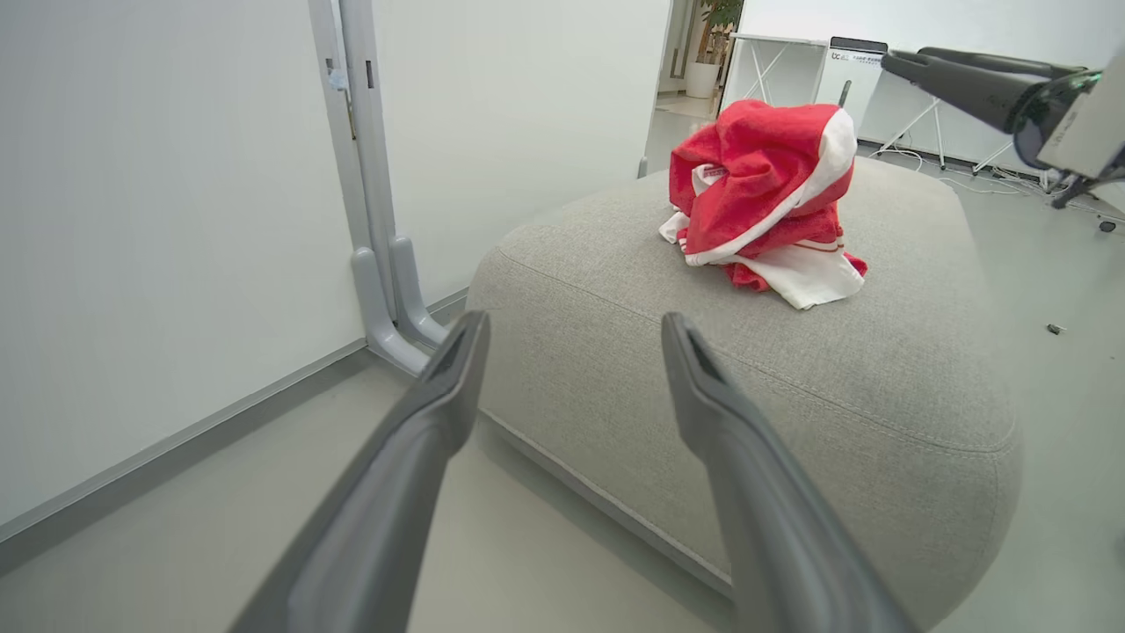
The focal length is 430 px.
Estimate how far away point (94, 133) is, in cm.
35.9
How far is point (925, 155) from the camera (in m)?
2.836
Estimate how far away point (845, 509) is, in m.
0.298
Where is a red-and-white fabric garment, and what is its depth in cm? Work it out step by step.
Position in the image: (759, 177)
Endpoints: (760, 291), (771, 106)
Span in the image = √((771 - 760)² + (291 - 106)²) = 185 px
Actual span ≈ 15.0 cm
Depth = focal length · actual span / span in the image = 430 · 15.0 / 185 = 34.9 cm
